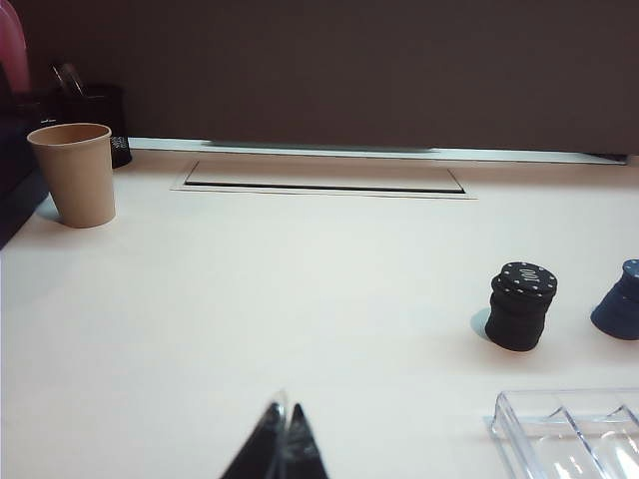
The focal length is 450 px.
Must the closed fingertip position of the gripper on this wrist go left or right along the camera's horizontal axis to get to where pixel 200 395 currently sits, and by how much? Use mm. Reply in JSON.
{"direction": "left", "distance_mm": 72}

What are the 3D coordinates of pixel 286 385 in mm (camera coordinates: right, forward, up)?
(-28, 299, -95)

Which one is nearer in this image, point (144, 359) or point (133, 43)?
point (144, 359)

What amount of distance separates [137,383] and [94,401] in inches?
1.02

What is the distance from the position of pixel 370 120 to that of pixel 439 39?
0.14m

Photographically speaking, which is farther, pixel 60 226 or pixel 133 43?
pixel 133 43

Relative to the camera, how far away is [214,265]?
421 mm

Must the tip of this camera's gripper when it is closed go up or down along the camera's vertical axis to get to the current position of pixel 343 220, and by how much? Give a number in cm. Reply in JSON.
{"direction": "up", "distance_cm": 6.2}

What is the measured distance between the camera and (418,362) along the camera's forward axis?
1.062ft

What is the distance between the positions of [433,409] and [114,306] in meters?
0.25

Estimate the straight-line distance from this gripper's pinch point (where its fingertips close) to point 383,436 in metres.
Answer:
0.20

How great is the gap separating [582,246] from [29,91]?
28.54 inches

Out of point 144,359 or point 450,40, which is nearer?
point 144,359

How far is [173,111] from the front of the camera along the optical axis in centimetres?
65.3

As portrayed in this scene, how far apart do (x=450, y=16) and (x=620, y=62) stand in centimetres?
25.6

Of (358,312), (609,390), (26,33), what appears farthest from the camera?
(26,33)

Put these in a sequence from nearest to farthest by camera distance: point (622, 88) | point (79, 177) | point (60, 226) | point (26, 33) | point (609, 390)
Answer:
point (609, 390) → point (79, 177) → point (60, 226) → point (26, 33) → point (622, 88)

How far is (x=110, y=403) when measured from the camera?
11.04 inches

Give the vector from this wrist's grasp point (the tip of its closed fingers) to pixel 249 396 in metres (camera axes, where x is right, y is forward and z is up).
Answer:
(-0.041, 0.195, -0.062)

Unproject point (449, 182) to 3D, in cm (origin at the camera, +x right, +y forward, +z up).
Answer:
(17.0, 63.5, 8.2)

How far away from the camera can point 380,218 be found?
1.724ft

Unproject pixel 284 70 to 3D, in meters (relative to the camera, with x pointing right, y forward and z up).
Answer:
(-0.061, 0.627, 0.236)

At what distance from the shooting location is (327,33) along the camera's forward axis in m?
0.60

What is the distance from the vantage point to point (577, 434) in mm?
274

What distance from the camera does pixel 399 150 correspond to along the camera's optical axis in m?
0.73

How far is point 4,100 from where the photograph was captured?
23.07 inches

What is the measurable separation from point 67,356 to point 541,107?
66.6cm
